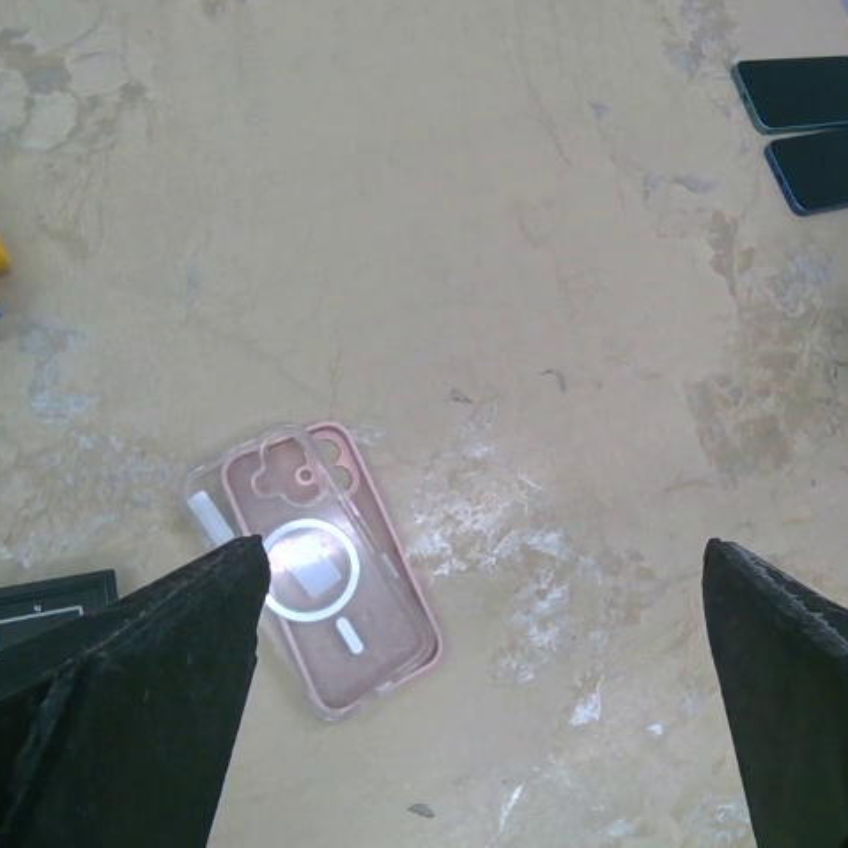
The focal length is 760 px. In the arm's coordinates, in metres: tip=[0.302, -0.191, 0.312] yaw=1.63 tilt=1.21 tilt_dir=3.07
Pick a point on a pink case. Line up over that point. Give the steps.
Pink case: pixel (349, 616)
Going straight down, the gripper lands at: (324, 649)
Gap right in the picture ≈ 0.012 m
Gap up in the picture ≈ 0.017 m
Picture right, in the arm's axes = (cos(yaw), sin(yaw)) = (cos(1.63), sin(1.63)) = (-0.059, 0.998)
Picture up, in the arm's axes = (-sin(yaw), cos(yaw)) = (-0.998, -0.059)
Move = gap right × picture right + gap up × picture up = 0.012 × (-0.059, 0.998) + 0.017 × (-0.998, -0.059) = (-0.018, 0.011) m
New position = tip + move = (0.302, -0.191) + (-0.018, 0.011) = (0.284, -0.180) m
Distance to move = √((-0.018)² + 0.011²) = 0.021 m
Lined up before moving (within 0.02 m)? 0.021 ≥ 0.02, so no
